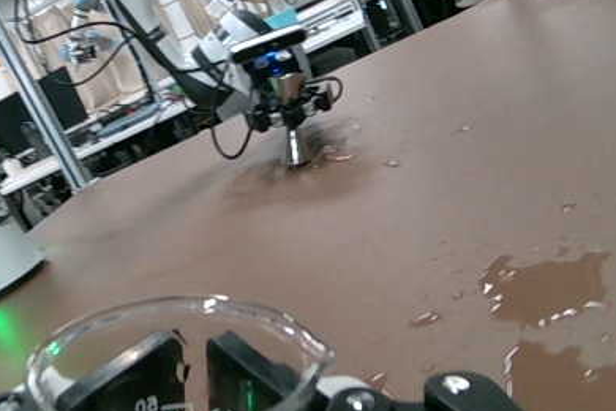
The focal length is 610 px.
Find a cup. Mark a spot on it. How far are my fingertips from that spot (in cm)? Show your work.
Where the fingertips would meet: pixel (198, 342), depth ~ 16.4 cm
Cup: pixel (177, 394), depth ~ 14.6 cm
Ahead = object depth - fingertip depth = 14.6 - 16.4 = -1.8 cm
Right of the fingertips ~ -0.4 cm
Down from the fingertips ~ 0.6 cm
Total distance = sqrt(ahead**2 + right**2 + down**2) = sqrt((-1.8)**2 + (-0.4)**2 + 0.6**2) = 1.9 cm
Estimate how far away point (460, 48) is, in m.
1.044
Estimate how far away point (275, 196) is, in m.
0.753
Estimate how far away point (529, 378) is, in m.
0.289
